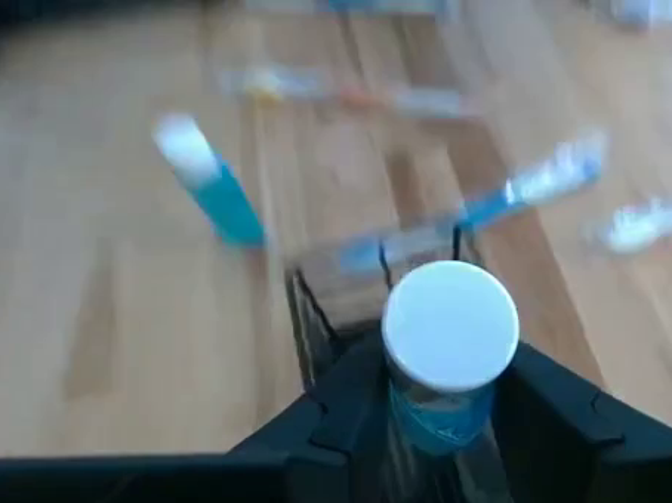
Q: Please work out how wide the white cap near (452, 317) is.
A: Somewhere near 2.2 centimeters.
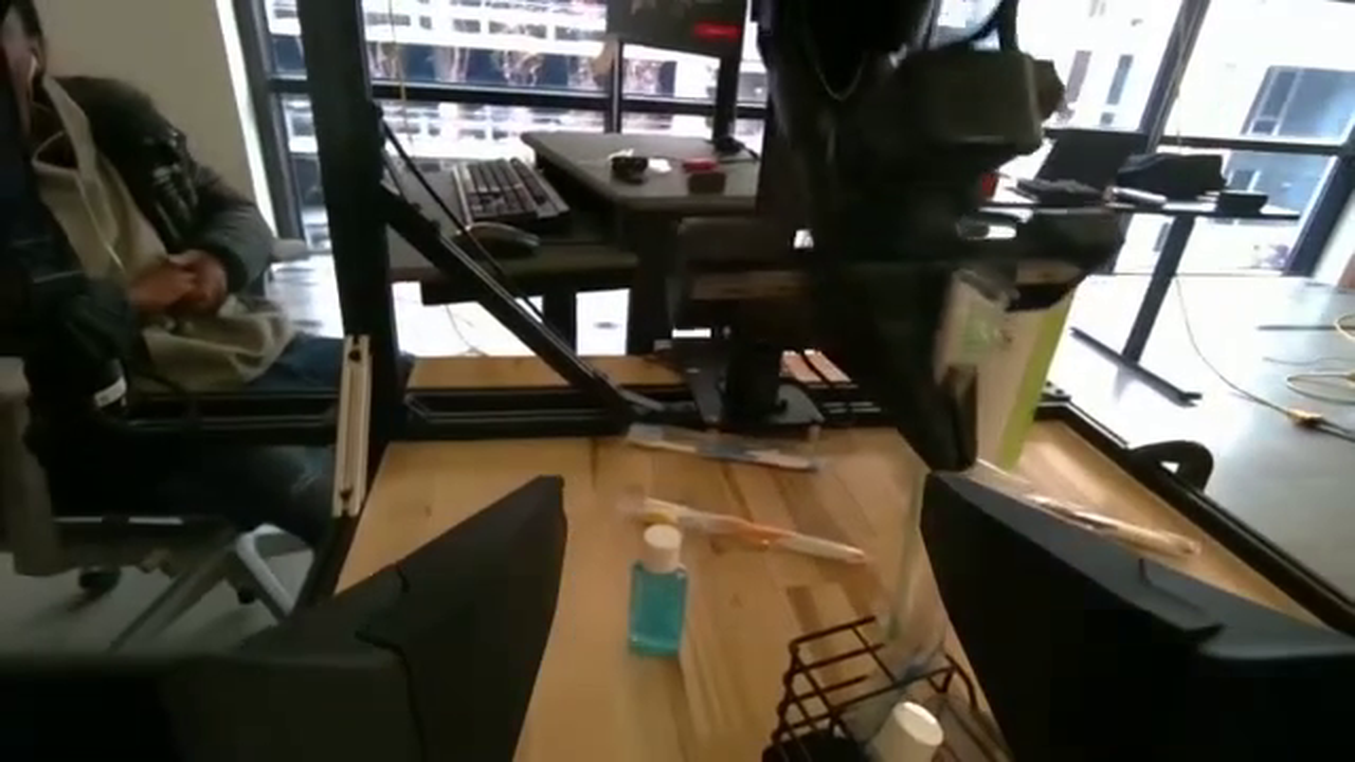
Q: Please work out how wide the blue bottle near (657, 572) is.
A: Somewhere near 3.5 centimeters.
